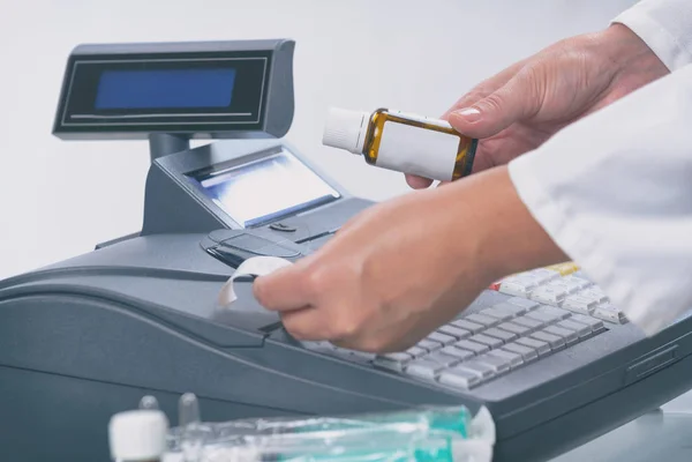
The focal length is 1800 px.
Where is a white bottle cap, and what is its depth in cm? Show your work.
Pixel: (345, 129)
Opposite edges: (324, 126), (365, 132)
Size in pixels = sqrt((365 - 324)^2 + (132 - 126)^2) = 41 px
Real size: about 2.7 cm
Distance = focal length * real size / size in pixels = 1800 * 2.7 / 41 = 118.5 cm
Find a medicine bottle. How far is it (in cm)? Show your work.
Pixel: (401, 142)
Opposite edges: (325, 124), (473, 158)
Size in pixels = sqrt((473 - 325)^2 + (158 - 124)^2) = 152 px
Real size: about 10.1 cm
Distance = focal length * real size / size in pixels = 1800 * 10.1 / 152 = 119.6 cm
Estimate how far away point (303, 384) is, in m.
1.03
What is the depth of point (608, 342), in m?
1.07
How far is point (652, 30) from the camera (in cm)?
130.6
